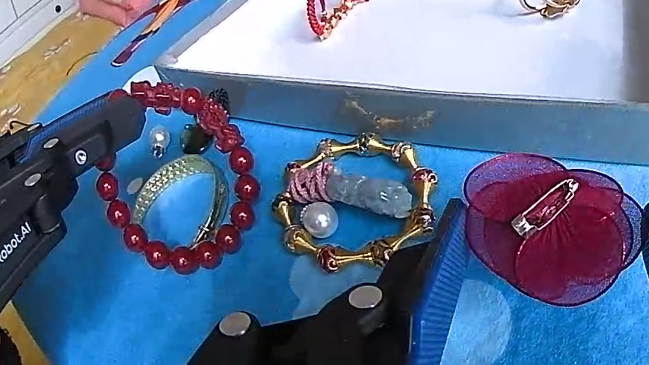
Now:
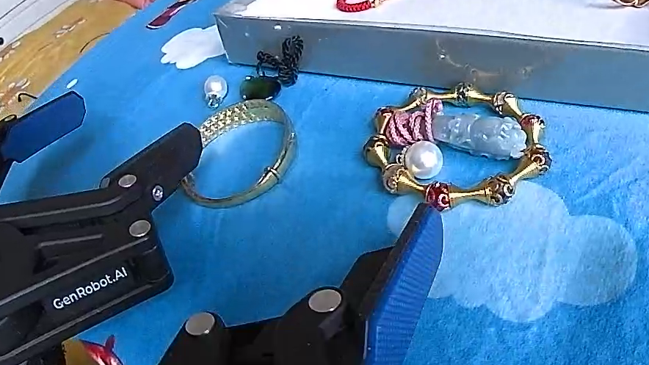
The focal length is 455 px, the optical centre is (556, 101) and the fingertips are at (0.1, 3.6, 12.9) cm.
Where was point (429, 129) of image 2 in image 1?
[323, 190]
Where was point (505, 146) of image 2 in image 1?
[388, 209]
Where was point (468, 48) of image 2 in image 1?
[365, 102]
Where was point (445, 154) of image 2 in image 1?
[341, 213]
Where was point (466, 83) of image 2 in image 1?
[368, 132]
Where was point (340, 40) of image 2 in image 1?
[260, 90]
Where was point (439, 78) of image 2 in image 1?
[346, 126]
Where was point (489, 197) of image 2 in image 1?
[372, 261]
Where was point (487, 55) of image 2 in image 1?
[388, 104]
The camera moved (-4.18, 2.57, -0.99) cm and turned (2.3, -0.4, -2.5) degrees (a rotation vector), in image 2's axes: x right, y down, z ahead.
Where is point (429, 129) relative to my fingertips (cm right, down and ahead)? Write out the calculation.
Same point in image 1: (323, 190)
Lens distortion: too large to triangulate
Depth by eye: about 16.6 cm
Right of the camera = (x - centre x) * depth / focal length = (429 - 556) * 16.6 / 455 = -4.6 cm
Down from the camera = (y - centre y) * depth / focal length = (129 - 101) * 16.6 / 455 = 1.0 cm
From the fingertips = (right, down, depth) - fingertips = (-4.6, 1.0, 16.6) - (0.1, 3.6, 12.9) = (-4.7, -2.6, 3.7) cm
Would the fingertips close on that exact spot? no
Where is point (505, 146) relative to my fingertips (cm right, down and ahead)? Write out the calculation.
Same point in image 1: (388, 209)
Lens distortion: too large to triangulate
Depth by eye: about 15.9 cm
Right of the camera = (x - centre x) * depth / focal length = (505 - 556) * 15.9 / 455 = -1.8 cm
Down from the camera = (y - centre y) * depth / focal length = (146 - 101) * 15.9 / 455 = 1.6 cm
From the fingertips = (right, down, depth) - fingertips = (-1.8, 1.6, 15.9) - (0.1, 3.6, 12.9) = (-1.9, -2.0, 3.0) cm
Would the fingertips close on that exact spot? no
